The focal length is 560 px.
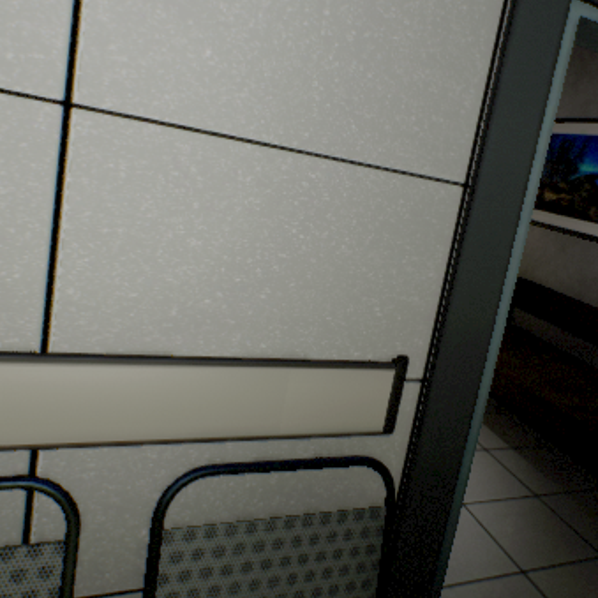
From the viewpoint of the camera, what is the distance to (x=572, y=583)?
2.41 metres

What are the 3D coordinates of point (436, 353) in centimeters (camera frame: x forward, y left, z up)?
(135, -34, -13)

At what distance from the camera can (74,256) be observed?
1.09m

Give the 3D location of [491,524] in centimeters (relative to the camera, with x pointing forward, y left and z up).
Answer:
(277, -98, -112)

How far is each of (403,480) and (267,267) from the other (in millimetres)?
684

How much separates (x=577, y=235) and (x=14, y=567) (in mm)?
3945

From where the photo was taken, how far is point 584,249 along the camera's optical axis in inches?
154

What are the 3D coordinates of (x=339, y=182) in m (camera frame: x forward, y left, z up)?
(1.18, -0.09, 0.25)

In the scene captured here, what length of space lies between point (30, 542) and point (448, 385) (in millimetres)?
930

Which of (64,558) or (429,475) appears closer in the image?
(64,558)

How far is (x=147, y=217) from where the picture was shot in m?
1.10

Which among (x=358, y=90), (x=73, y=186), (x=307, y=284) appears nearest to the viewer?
(x=73, y=186)

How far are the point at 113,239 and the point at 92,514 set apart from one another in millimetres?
565

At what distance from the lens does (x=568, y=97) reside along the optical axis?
13.6 feet

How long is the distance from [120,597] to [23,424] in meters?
0.48

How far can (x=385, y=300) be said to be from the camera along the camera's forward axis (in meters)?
1.29

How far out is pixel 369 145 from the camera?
3.85 ft

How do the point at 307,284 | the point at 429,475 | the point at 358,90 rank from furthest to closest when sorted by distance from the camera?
the point at 429,475 → the point at 307,284 → the point at 358,90

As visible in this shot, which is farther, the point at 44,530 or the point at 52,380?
the point at 44,530

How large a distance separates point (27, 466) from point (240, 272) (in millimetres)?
531

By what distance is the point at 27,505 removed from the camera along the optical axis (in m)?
1.21

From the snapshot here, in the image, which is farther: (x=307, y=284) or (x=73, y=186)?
(x=307, y=284)

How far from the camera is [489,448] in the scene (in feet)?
11.6
